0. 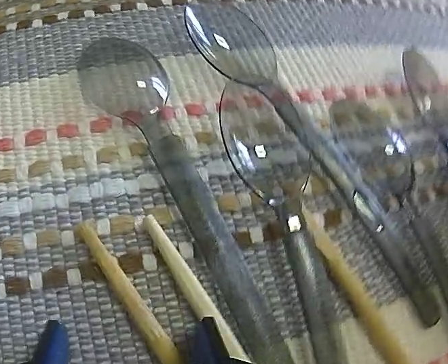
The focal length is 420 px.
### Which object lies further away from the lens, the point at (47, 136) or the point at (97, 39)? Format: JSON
{"answer": "point at (97, 39)"}

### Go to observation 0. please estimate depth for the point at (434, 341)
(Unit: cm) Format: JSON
{"answer_cm": 14.4}

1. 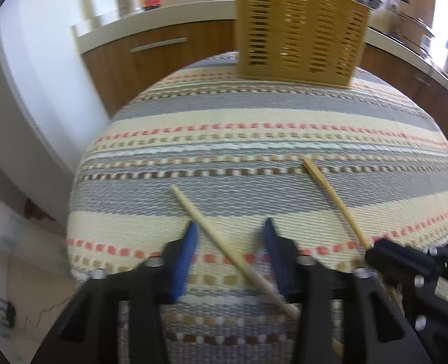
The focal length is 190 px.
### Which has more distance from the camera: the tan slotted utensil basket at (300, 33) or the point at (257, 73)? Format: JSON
{"answer": "point at (257, 73)"}

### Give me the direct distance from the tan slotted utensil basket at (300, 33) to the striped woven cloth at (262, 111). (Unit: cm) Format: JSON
{"answer_cm": 12.2}

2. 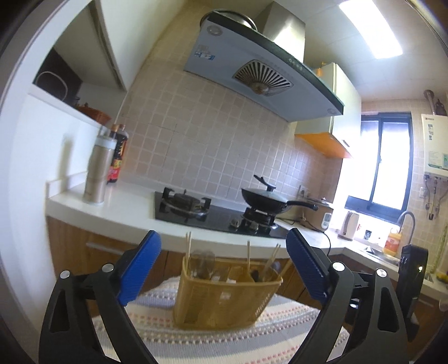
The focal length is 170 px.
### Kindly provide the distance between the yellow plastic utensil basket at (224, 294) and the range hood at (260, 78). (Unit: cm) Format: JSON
{"answer_cm": 99.8}

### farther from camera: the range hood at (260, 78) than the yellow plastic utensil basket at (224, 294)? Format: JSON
{"answer": true}

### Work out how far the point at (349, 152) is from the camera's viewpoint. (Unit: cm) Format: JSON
{"answer_cm": 114.4}

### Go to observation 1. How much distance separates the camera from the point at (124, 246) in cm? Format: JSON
{"answer_cm": 12.5}

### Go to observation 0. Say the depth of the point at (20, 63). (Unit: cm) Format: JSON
{"answer_cm": 16.2}

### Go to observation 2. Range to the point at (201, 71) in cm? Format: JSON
{"answer_cm": 88.9}

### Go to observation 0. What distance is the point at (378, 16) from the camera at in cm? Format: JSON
{"answer_cm": 23.1}

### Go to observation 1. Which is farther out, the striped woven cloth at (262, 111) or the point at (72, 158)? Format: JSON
{"answer": "point at (72, 158)"}

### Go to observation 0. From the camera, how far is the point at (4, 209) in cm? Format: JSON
{"answer_cm": 13.1}

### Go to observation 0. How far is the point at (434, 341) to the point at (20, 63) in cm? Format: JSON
{"answer_cm": 20.9}

